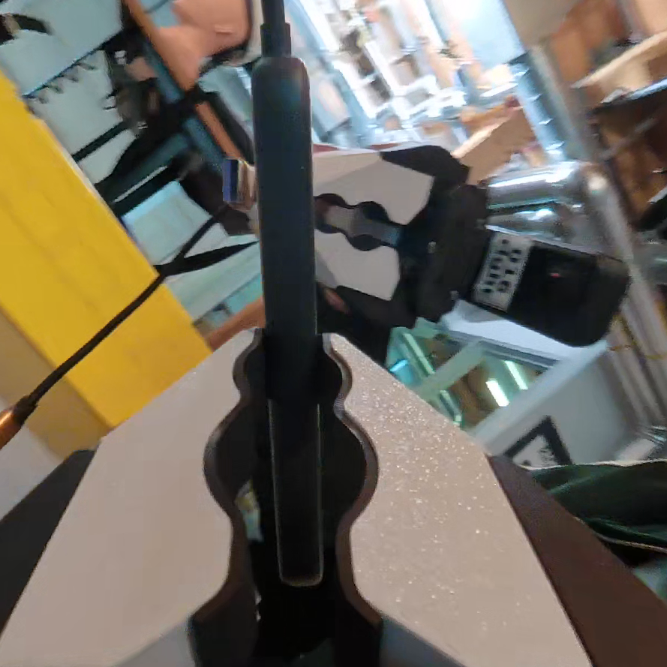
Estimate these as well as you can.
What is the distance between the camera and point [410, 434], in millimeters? 98 millimeters
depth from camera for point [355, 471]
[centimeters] 10.1 centimeters
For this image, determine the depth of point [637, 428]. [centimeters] 356.1 centimeters
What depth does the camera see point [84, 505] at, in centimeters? 8.1 centimeters
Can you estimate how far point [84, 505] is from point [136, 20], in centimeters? 191.1 centimeters
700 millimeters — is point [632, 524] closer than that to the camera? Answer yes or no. yes
